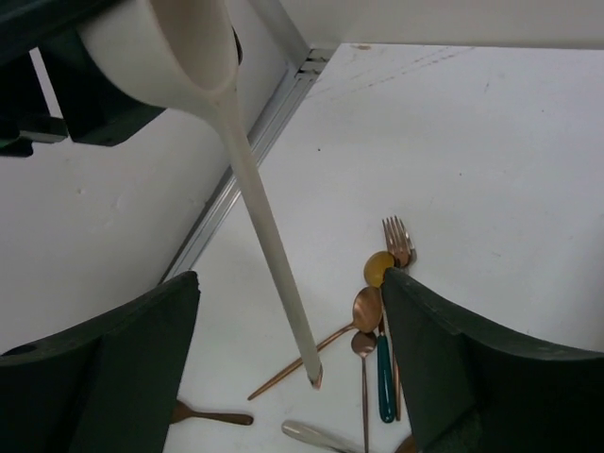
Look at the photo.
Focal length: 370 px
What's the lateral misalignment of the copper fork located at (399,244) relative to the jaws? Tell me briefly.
From here, 117 mm right.

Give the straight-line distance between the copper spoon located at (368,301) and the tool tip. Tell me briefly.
Distance is 279 mm.

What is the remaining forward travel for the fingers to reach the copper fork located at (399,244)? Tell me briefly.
182 mm.

